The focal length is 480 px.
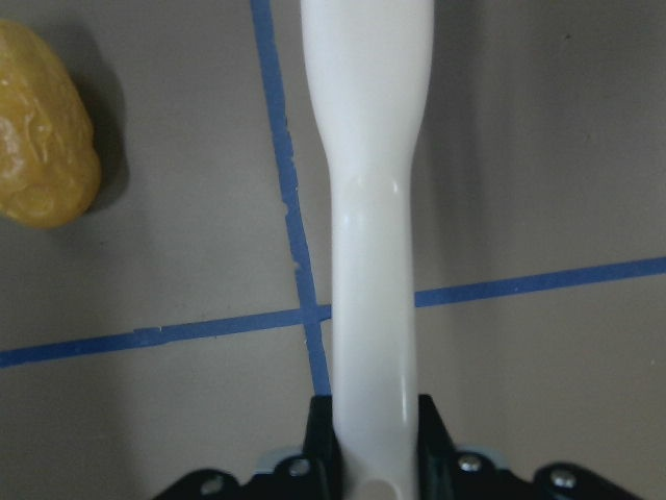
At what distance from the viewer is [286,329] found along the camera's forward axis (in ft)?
0.92

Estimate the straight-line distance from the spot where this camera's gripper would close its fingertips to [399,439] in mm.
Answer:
36

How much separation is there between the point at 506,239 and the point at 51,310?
0.26m

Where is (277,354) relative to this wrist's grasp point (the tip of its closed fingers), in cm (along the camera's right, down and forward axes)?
(-4.7, 0.4, 12.4)

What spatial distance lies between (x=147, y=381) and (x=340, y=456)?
0.647ft

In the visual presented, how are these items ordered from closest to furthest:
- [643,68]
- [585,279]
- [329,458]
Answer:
1. [329,458]
2. [643,68]
3. [585,279]

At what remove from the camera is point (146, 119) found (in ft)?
0.82

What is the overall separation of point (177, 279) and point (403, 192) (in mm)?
179

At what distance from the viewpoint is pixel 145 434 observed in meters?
0.29

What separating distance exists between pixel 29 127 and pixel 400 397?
0.19 metres

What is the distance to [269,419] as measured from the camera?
0.29 meters

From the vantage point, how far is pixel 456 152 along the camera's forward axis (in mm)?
258

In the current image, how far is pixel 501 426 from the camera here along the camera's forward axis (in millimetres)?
296

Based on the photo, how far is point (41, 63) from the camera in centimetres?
21.2

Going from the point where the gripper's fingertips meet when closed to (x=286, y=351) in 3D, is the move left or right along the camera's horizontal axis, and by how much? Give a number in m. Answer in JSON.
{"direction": "left", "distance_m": 0.042}

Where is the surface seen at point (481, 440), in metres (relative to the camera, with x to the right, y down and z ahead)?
(0.088, 0.120, 0.298)

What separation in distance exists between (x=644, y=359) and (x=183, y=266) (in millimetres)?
278

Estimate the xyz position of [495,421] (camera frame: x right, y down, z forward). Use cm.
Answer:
(9.6, 10.7, 29.6)

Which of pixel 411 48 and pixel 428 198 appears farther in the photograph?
pixel 428 198

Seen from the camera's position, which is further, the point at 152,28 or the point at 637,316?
the point at 637,316

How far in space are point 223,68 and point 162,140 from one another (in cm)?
4.9

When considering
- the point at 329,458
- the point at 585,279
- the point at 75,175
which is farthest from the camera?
the point at 585,279

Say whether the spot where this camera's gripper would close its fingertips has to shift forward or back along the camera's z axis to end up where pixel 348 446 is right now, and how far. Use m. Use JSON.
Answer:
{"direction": "back", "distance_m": 0.033}

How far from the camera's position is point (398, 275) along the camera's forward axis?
0.13 m

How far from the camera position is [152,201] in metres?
0.26

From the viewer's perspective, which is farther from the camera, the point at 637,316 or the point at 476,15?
the point at 637,316

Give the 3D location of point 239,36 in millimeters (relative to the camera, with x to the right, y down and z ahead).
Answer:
(-50, -106, 243)
